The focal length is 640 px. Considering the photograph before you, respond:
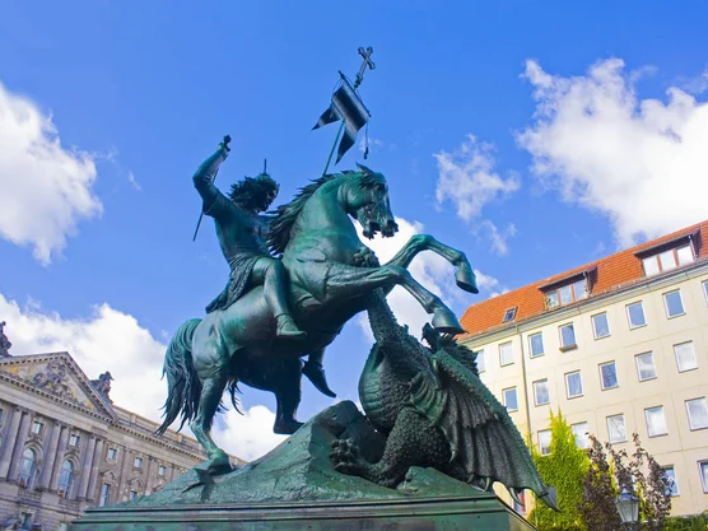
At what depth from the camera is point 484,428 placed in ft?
15.1

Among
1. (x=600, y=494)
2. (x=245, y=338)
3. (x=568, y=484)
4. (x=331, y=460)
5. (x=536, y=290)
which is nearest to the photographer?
(x=331, y=460)

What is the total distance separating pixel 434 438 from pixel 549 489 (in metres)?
0.97

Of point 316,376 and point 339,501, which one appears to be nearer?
point 339,501

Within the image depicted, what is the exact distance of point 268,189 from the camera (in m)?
7.10

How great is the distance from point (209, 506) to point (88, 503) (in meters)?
68.7

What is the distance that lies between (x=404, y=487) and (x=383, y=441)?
2.72 feet

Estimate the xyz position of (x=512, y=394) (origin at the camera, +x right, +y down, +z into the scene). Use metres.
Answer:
(9.79, 7.95, 39.69)

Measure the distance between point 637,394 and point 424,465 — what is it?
3320 cm

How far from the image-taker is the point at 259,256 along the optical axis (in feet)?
20.1

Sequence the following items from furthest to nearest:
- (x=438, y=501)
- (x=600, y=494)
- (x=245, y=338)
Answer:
1. (x=600, y=494)
2. (x=245, y=338)
3. (x=438, y=501)

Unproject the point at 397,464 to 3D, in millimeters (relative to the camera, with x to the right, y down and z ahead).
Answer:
(314, 1421, 4603)

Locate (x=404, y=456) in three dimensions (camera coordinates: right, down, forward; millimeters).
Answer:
(359, 1363, 4590)

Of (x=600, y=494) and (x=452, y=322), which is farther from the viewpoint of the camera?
(x=600, y=494)

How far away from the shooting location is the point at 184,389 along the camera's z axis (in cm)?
662

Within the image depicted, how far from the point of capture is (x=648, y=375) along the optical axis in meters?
34.2

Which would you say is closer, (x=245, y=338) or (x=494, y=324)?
(x=245, y=338)

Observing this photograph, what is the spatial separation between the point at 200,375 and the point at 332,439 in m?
1.74

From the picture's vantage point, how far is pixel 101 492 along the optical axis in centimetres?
6758

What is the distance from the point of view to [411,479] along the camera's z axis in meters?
4.38

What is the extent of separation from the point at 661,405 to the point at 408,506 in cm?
3315

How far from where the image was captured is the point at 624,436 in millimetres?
33674

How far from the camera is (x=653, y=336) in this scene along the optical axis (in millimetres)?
34623
